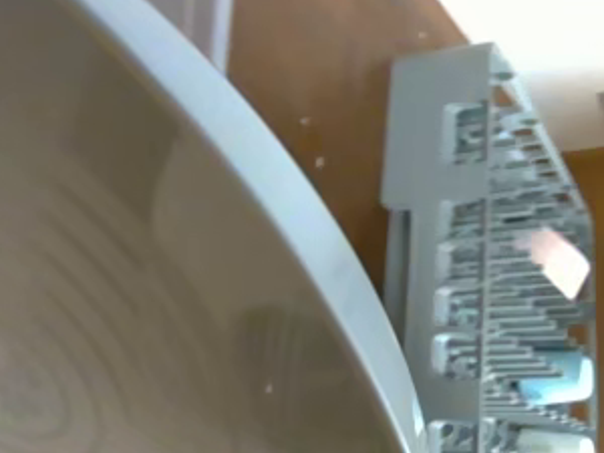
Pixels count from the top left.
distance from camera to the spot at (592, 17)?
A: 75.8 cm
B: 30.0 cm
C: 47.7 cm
A
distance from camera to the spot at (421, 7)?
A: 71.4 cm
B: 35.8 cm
A
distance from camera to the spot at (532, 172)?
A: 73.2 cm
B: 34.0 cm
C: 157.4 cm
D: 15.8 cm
A
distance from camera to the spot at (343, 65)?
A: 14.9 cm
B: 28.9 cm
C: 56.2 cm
C
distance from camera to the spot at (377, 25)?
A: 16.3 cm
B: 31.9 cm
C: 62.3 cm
C
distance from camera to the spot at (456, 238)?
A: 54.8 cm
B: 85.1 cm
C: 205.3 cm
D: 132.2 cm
A
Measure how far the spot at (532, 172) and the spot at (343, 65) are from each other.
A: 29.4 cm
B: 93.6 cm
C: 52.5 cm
A
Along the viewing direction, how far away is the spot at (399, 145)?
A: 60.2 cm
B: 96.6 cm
A
